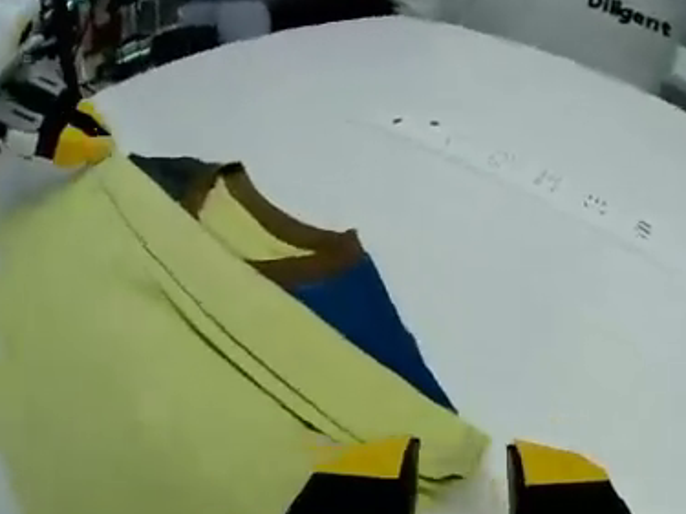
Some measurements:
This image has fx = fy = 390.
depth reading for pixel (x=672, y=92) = 1276 mm
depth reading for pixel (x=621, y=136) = 352 mm
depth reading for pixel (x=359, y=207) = 240 mm
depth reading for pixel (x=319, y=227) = 226 mm
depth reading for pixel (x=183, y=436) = 133 mm
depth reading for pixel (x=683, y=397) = 125 mm
